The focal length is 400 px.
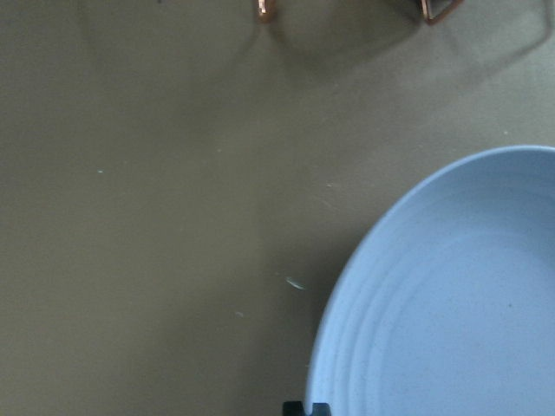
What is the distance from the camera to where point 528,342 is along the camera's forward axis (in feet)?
0.68

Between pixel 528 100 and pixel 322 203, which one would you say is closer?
pixel 322 203

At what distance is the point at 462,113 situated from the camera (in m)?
0.21

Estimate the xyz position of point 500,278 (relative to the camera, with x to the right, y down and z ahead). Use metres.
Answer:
(0.116, 0.036, 0.210)

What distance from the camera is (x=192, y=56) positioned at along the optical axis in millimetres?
187

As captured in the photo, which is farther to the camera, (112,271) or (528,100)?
(528,100)

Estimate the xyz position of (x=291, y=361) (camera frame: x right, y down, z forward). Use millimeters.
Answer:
(6, 70, 186)

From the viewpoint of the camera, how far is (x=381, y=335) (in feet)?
0.63

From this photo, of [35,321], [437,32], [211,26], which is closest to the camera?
[35,321]

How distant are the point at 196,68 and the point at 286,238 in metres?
0.09

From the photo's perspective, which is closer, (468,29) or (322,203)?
(322,203)

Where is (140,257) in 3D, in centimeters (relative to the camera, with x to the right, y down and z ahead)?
(-6.0, 2.1, 17.6)

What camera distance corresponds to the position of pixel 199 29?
18.9 centimetres

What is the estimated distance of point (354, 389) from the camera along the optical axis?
18.4 cm

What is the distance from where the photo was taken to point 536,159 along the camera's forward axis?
0.19m

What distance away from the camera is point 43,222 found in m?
0.17

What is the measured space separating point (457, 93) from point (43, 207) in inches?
8.24

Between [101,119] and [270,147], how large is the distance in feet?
0.25

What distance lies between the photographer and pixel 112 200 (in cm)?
17.5

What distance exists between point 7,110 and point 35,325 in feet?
0.30

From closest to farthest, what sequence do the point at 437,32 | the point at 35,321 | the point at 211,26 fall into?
the point at 35,321 → the point at 211,26 → the point at 437,32

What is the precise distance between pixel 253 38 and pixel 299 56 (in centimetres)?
2.4

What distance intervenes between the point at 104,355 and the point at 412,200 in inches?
5.99
